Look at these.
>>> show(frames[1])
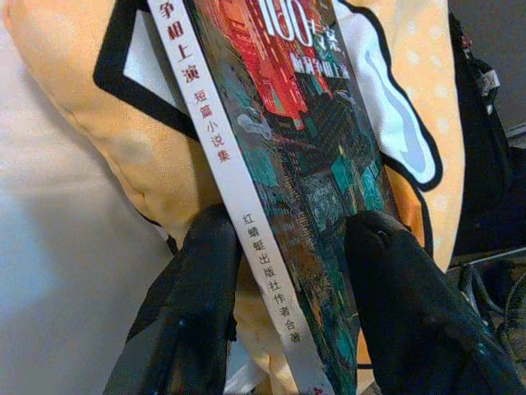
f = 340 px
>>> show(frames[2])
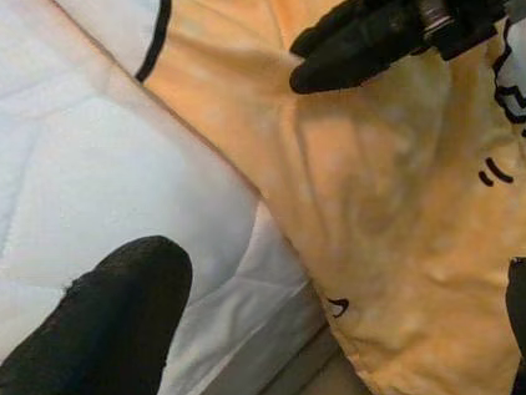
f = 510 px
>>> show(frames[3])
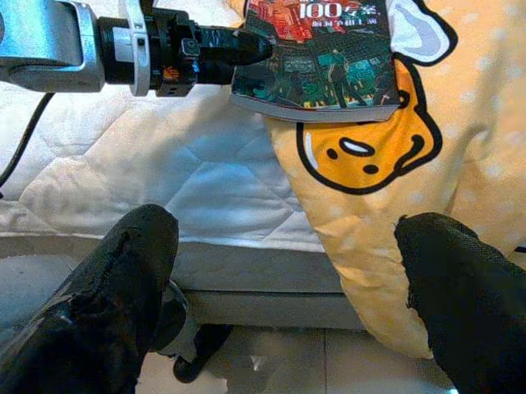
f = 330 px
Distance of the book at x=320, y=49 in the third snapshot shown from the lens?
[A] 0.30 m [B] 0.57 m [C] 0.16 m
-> [A]
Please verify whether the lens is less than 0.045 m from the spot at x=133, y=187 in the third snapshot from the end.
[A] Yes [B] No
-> [B]
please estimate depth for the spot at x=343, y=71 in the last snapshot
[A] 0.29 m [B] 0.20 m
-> [A]
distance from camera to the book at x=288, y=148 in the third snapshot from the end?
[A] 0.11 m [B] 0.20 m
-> [A]
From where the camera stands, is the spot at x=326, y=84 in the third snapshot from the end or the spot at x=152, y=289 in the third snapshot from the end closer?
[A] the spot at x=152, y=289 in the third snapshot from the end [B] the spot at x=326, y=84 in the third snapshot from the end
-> [A]
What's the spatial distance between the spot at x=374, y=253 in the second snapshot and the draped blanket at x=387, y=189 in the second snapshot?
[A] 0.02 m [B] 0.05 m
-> [B]
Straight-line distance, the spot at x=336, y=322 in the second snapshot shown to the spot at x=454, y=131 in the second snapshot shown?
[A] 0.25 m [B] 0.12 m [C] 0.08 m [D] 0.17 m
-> [D]
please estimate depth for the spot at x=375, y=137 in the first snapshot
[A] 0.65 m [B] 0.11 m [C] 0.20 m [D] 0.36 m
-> [C]
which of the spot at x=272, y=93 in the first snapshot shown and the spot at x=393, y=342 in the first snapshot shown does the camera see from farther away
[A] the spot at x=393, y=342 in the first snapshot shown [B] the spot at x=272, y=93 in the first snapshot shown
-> [B]
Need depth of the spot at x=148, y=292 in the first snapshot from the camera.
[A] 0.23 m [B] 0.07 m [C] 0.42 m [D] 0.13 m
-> [B]
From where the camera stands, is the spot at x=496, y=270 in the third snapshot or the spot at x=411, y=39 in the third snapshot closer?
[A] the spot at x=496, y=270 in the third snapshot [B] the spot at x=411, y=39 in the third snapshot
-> [A]
